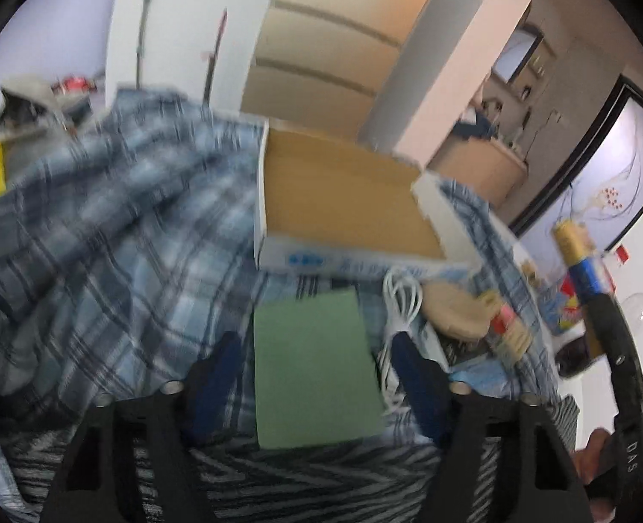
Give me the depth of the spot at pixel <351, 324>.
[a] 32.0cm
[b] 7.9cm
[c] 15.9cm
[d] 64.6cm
[c]

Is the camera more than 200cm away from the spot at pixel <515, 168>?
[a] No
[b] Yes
[a]

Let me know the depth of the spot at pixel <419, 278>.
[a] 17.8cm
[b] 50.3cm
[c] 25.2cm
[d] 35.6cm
[c]

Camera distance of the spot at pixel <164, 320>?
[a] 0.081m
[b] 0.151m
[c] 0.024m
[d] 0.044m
[b]

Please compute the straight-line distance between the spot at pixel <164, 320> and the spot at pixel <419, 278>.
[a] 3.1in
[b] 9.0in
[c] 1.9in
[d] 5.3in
[b]

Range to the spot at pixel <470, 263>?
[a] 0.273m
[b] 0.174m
[a]

